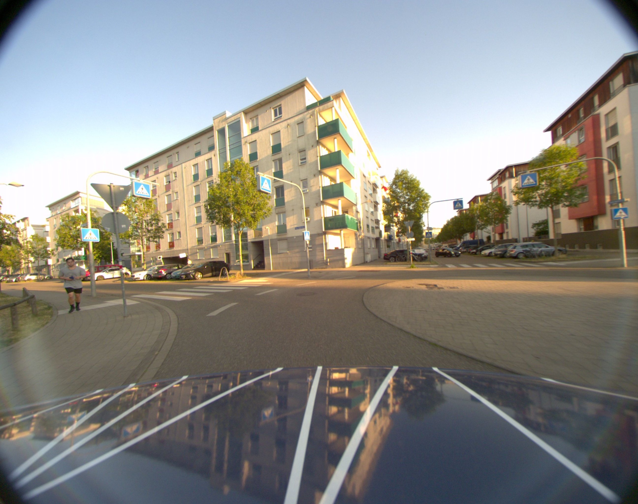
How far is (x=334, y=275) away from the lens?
15830mm

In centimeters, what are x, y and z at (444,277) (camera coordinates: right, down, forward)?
(648, 121, 1168)

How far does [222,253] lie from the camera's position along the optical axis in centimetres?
2779

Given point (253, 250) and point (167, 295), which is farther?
point (253, 250)

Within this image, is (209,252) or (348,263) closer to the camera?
(348,263)

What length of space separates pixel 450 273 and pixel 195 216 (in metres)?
30.1

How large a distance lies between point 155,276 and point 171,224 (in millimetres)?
14331

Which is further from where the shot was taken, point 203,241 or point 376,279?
point 203,241

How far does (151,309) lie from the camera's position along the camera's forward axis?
7818mm

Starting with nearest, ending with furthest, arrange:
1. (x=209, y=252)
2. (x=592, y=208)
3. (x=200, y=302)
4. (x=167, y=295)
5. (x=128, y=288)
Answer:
(x=200, y=302), (x=167, y=295), (x=128, y=288), (x=592, y=208), (x=209, y=252)

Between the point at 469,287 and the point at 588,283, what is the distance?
4.22 metres

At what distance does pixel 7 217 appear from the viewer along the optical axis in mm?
10779

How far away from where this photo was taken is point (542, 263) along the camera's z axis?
1670cm

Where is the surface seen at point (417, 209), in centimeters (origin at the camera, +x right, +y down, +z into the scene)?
(879, -407, 2015)

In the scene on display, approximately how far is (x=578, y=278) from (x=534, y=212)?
127 ft

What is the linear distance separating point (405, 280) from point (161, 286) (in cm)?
1689

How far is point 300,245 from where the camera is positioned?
2234 cm

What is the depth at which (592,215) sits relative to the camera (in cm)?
2025

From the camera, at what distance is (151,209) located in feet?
82.9

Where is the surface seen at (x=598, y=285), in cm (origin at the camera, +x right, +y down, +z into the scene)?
(973, 108, 782)

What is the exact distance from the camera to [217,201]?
1632 centimetres

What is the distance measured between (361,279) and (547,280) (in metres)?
8.06

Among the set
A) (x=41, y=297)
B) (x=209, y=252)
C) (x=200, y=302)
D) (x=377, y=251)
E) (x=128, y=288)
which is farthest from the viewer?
(x=377, y=251)
